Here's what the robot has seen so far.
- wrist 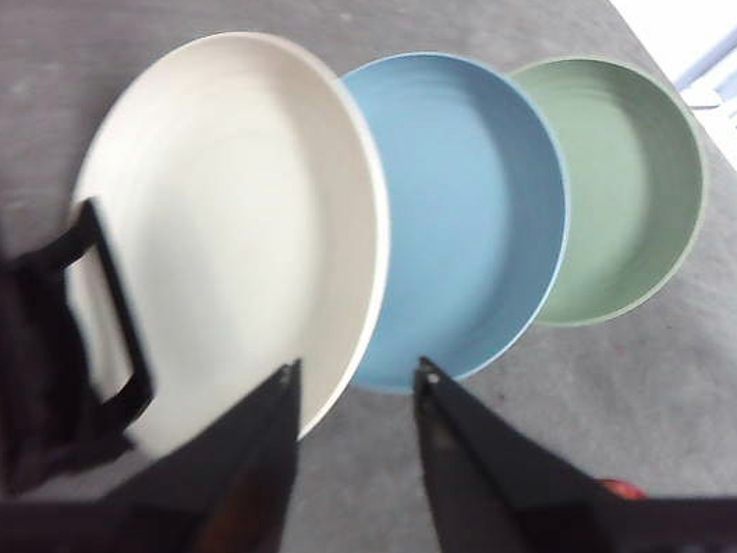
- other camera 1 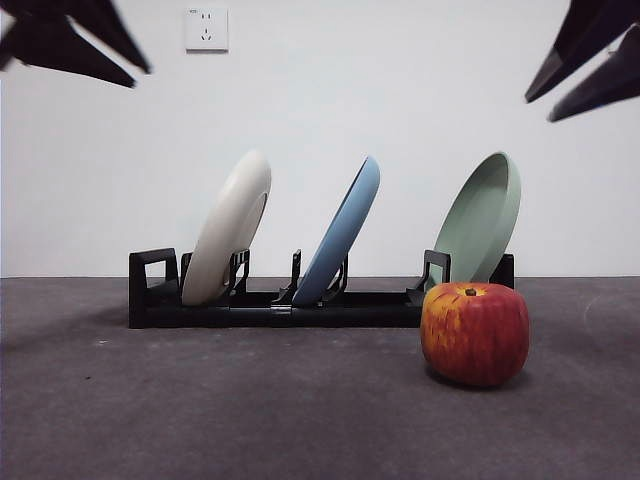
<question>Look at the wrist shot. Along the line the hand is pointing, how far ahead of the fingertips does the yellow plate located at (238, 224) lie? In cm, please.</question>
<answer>19cm</answer>
